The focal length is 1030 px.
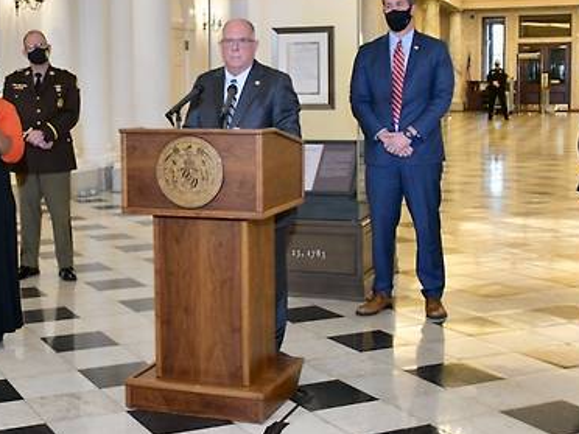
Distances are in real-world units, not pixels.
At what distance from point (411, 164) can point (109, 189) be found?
7.73m

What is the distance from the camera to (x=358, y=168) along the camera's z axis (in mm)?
6639

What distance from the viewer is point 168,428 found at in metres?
4.06

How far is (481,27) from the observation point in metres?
39.8

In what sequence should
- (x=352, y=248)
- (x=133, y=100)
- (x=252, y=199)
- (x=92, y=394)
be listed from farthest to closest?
(x=133, y=100) > (x=352, y=248) > (x=92, y=394) > (x=252, y=199)

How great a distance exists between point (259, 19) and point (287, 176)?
287cm

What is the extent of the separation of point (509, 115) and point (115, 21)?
24.8 metres

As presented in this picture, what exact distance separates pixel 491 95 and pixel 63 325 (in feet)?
96.7

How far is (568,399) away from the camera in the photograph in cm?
453

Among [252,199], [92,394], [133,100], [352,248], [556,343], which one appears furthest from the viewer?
[133,100]

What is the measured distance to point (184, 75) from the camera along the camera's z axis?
15857mm

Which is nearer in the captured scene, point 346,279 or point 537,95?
point 346,279

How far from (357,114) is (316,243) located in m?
1.05

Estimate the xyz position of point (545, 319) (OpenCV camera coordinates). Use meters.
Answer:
(1.46, 0.58, 6.03)

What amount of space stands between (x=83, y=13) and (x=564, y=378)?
9.04 m

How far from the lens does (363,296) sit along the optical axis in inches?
255

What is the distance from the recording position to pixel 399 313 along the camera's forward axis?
6.15m

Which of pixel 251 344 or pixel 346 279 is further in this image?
pixel 346 279

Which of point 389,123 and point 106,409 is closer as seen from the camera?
point 106,409

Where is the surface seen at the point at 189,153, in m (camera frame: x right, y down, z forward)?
(-0.38, -0.24, 3.87)

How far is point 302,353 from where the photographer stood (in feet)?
17.1

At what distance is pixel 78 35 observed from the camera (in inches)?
489

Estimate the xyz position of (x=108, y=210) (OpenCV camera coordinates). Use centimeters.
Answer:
(-196, -7, 1100)
